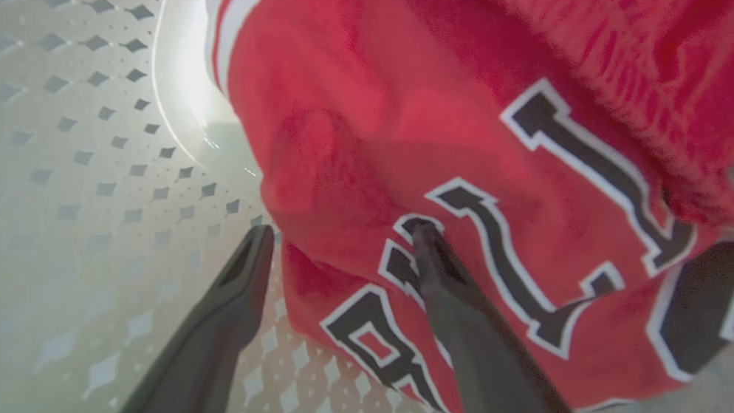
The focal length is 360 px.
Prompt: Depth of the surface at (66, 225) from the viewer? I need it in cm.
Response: roughly 10.3 centimetres

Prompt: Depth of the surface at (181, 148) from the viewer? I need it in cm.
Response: roughly 15.4 centimetres

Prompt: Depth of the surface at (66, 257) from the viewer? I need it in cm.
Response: roughly 9.9 centimetres

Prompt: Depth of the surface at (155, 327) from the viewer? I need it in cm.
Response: roughly 10.4 centimetres

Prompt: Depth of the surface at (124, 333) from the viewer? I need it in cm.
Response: roughly 9.7 centimetres

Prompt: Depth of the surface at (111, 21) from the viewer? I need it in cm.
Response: roughly 13.6 centimetres

